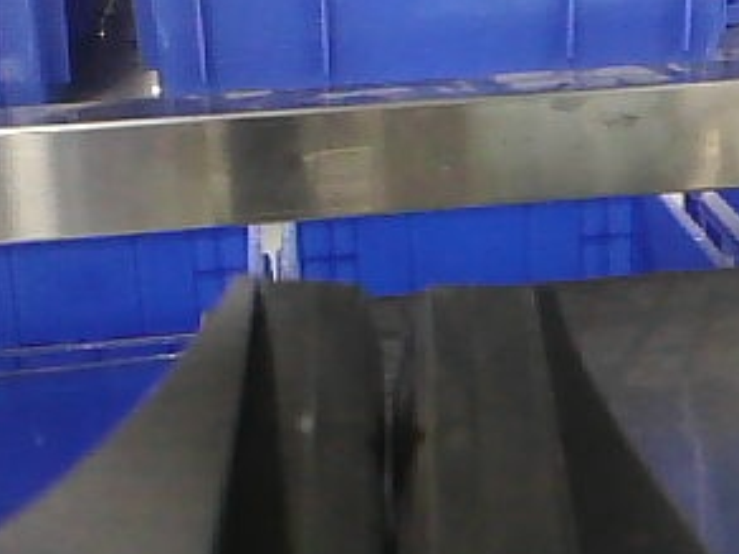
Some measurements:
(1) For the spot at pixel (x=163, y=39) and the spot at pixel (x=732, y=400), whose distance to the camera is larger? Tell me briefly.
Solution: I'd go with the spot at pixel (x=163, y=39).
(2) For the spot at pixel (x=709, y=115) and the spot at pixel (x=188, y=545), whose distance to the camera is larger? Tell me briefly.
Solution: I'd go with the spot at pixel (x=709, y=115).
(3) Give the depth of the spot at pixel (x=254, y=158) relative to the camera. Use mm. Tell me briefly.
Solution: It's about 621 millimetres away.
